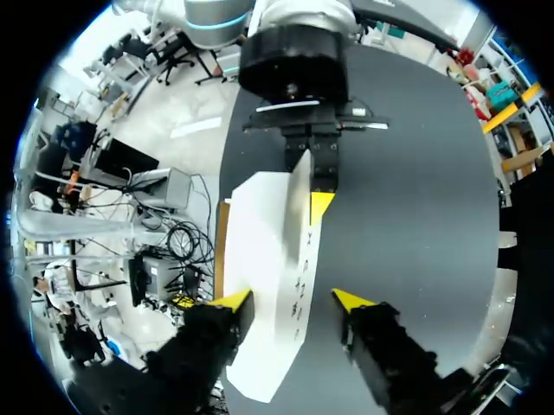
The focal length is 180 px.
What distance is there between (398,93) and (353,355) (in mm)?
480

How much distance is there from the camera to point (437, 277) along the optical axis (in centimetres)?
25.3

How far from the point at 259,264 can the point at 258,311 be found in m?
0.03

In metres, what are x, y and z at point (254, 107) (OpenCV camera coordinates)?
(-0.072, -0.238, 0.319)

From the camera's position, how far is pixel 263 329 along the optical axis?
0.11 meters

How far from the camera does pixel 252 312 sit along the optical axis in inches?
4.26

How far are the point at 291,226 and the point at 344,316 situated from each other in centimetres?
6.6

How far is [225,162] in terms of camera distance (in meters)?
0.32

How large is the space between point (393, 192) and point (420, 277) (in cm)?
16.5

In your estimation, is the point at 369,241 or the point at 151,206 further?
the point at 151,206

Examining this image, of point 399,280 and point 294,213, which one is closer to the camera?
point 294,213

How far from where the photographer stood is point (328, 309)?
0.27 metres

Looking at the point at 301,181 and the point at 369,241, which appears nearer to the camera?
the point at 301,181

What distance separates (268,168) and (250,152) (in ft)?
0.16

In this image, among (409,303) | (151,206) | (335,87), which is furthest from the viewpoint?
(151,206)

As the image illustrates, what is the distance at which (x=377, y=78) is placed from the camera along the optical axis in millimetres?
294

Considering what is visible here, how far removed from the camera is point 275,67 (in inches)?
2.89

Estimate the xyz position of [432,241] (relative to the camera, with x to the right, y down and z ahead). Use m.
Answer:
(0.267, 0.037, 0.261)

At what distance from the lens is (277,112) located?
135mm

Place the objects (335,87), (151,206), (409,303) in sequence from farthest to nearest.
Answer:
(151,206)
(409,303)
(335,87)

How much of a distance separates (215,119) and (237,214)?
1.46 meters

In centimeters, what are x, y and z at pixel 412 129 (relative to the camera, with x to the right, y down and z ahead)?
(25.7, -19.4, 27.9)

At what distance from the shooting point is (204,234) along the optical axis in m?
0.99
